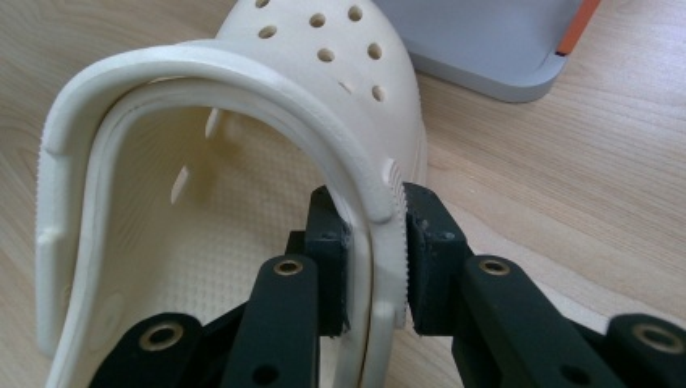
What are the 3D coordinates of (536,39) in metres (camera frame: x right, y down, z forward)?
(0.110, -0.087, 0.197)

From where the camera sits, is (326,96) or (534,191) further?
(534,191)

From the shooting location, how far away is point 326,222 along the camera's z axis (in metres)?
0.083

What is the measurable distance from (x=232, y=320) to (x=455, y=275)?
46mm

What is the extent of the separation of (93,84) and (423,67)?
0.178 m

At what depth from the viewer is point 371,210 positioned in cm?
7.8

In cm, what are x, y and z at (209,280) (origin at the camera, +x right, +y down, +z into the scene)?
(-6.1, 4.0, 16.2)

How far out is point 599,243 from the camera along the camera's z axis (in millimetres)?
154

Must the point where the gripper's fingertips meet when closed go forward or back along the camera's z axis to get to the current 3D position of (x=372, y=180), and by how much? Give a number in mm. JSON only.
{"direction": "back", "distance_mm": 36}

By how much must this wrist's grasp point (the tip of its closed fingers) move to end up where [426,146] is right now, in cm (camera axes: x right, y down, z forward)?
(3.5, -3.1, 7.1)

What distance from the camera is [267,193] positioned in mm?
178

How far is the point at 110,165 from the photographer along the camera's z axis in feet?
0.293

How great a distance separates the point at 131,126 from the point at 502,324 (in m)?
0.093

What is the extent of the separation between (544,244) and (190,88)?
0.155 metres

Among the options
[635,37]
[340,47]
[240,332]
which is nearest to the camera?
[240,332]

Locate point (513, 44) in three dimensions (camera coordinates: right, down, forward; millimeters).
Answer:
(98, -85, 199)

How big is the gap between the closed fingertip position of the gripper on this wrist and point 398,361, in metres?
0.074

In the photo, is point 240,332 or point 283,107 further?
point 283,107

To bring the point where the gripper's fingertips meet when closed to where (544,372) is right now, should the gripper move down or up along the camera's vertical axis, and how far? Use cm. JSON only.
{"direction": "down", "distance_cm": 1.7}

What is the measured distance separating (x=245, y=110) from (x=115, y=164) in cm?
4.0

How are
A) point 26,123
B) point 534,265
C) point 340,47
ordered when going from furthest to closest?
point 26,123, point 534,265, point 340,47

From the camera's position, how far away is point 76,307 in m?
0.095

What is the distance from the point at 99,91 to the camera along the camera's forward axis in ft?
0.251

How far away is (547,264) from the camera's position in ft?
0.503

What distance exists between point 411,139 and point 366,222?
0.061m

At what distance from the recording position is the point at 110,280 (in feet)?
0.342
